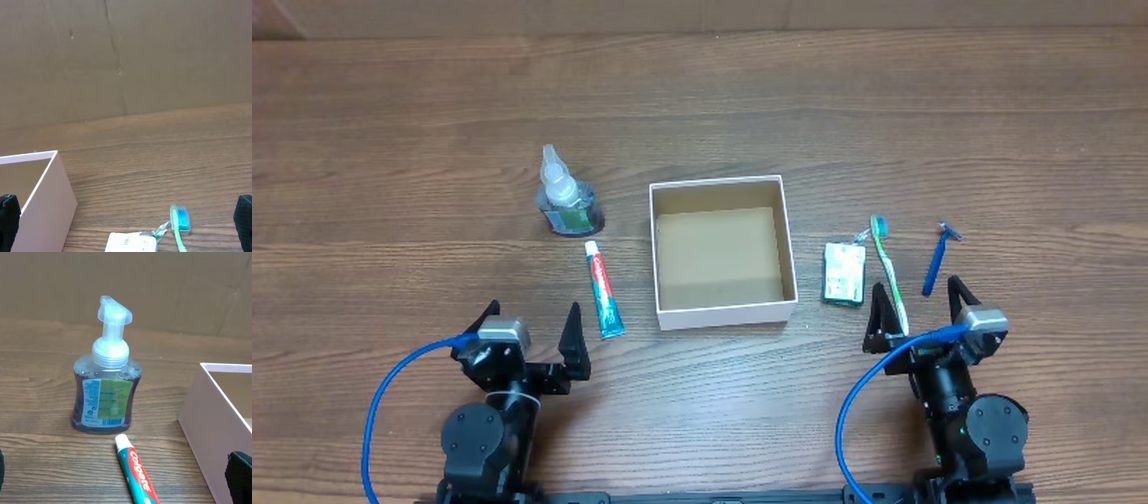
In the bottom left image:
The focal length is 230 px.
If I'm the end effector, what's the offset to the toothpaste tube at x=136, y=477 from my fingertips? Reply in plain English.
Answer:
The arm brings its fingertips to the toothpaste tube at x=136, y=477 by translating the gripper 2.1 cm right, 13.1 cm down and 10.2 cm forward.
